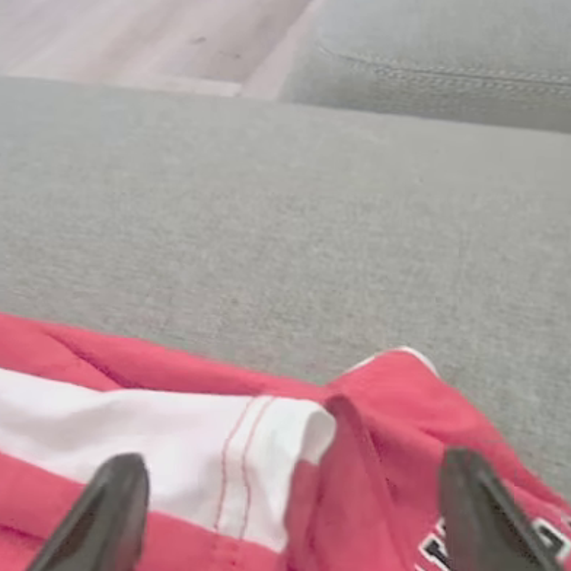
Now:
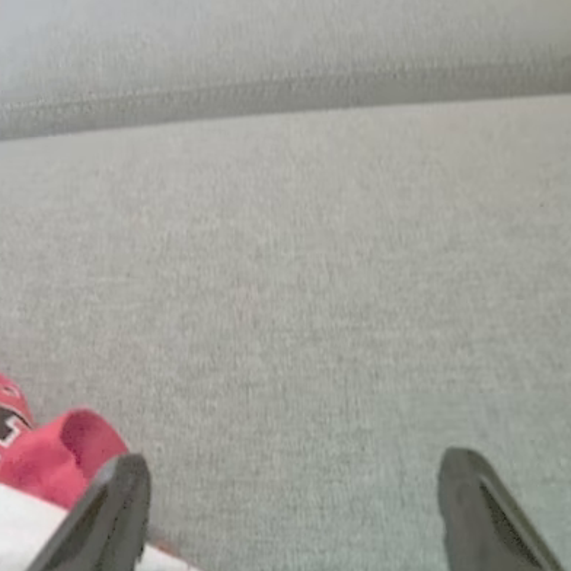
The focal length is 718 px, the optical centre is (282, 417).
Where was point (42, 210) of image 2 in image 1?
[533, 249]
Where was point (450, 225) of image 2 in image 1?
out of view
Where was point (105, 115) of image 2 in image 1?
[508, 97]
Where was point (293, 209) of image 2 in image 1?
out of view
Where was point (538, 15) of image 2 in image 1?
out of view
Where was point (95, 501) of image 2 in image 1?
on the gripper
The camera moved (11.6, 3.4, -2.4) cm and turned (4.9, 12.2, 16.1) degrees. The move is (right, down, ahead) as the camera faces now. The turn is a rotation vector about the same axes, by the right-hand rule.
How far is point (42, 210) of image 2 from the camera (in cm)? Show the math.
Same point in image 1: (533, 249)
Lens distortion: small
With the camera's turn undone = (533, 249) rotated by (-4.9, -12.2, -16.1) degrees = (326, 279)
Shift in x = 326 − 42 = 284 px
Pixels from centre = 326 − 282 = 44 px
Depth = (focal length × move right − pixels from centre × move ahead) ÷ shift = (718 × 11.6 − 44 × (-2.4)) ÷ 284 = (8328.8 − (-105.6)) ÷ 284 = 8434.4 ÷ 284 = 29.7 cm
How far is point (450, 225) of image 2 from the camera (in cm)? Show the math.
Same point in image 1: out of view, so can't triangulate
Estimated depth ≈ 26.8 cm
